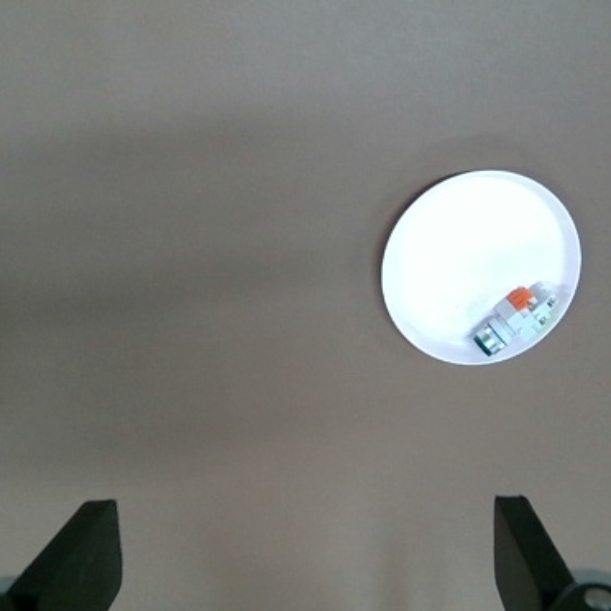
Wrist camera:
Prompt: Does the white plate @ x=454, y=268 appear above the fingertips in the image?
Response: Yes.

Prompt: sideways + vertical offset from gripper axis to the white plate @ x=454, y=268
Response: 4.4 in right, 0.8 in up.

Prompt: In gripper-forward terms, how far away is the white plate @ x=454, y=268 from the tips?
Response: Roughly 16.8 in.

